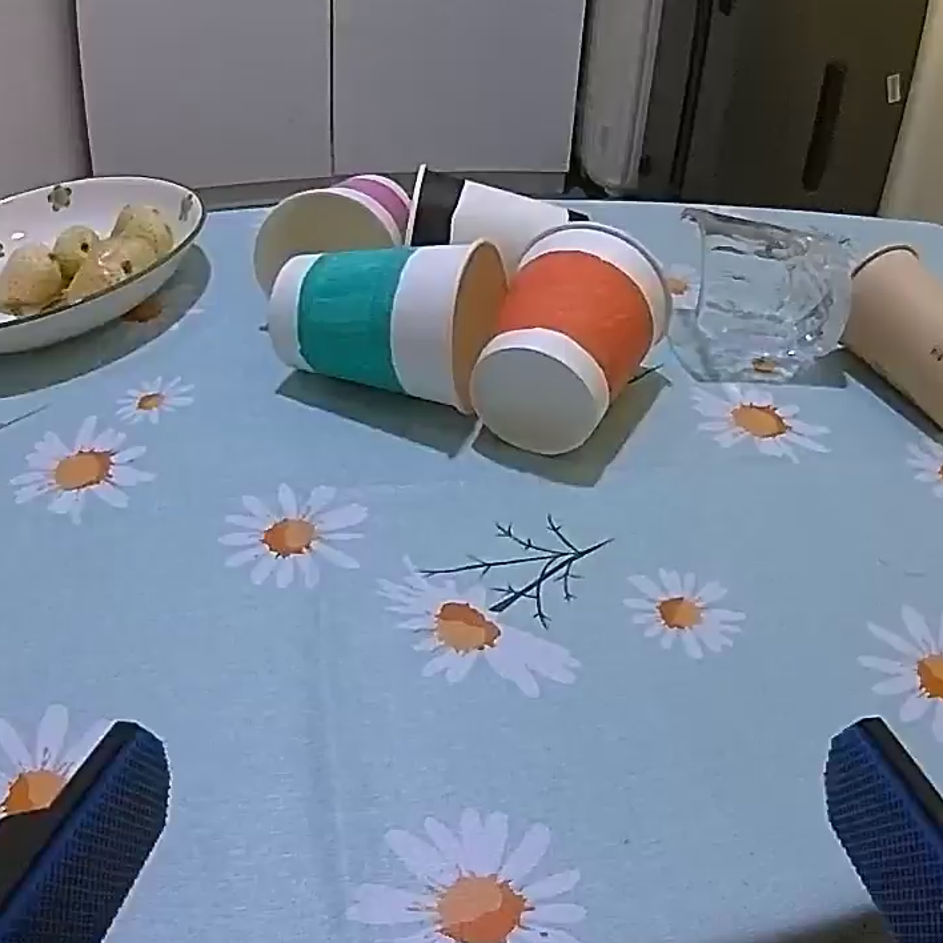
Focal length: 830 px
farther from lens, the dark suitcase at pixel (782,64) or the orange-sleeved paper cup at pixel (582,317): dark suitcase
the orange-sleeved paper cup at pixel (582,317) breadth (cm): 6.2
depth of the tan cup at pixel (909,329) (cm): 37.4
